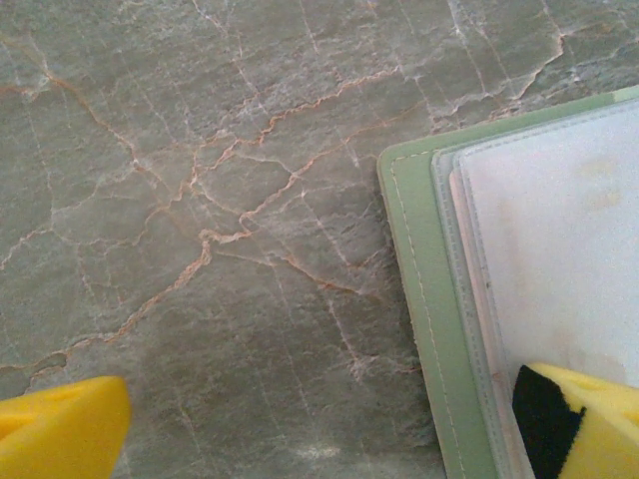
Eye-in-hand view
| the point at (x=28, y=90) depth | 11.2cm. |
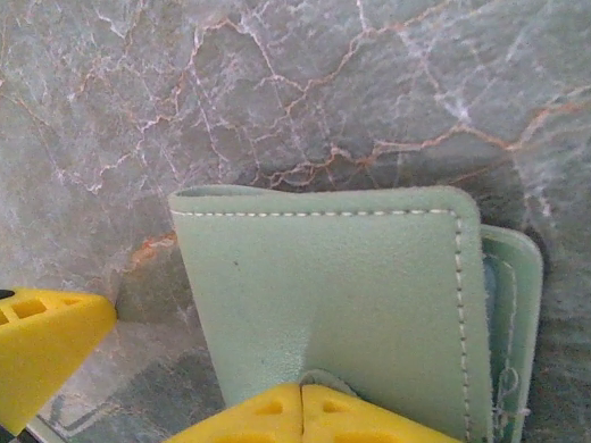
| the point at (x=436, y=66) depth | 7.1cm. |
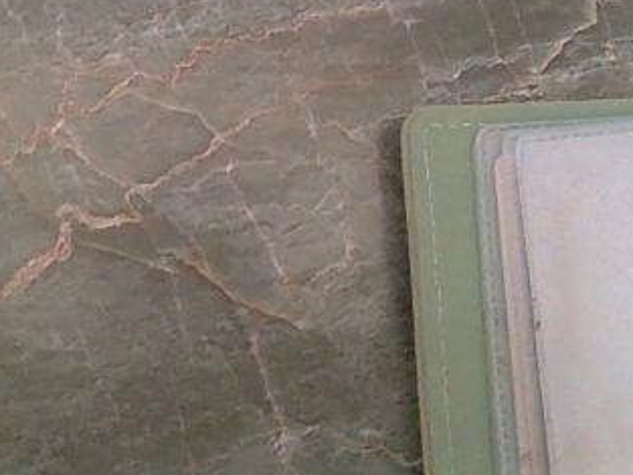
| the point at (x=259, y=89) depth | 14.1cm. |
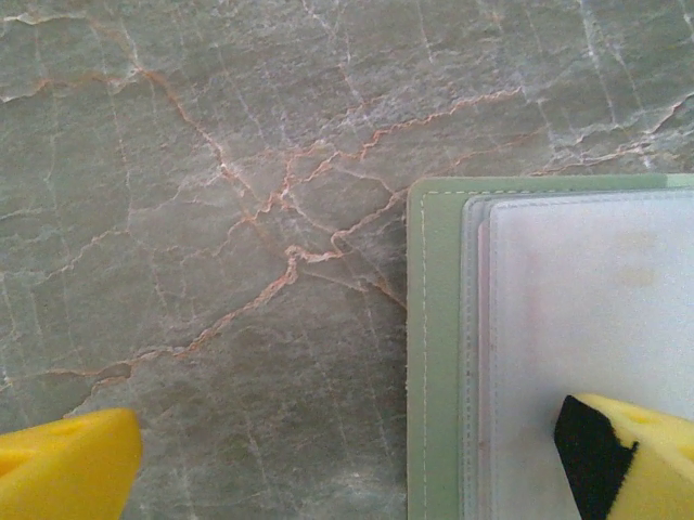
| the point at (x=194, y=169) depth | 11.2cm. |
